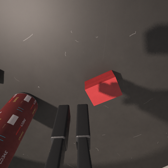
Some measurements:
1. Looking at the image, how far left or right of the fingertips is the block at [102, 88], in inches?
1.7 to the right
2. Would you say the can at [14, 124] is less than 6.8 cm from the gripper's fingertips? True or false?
false
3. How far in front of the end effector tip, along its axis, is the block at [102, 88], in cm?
8.4
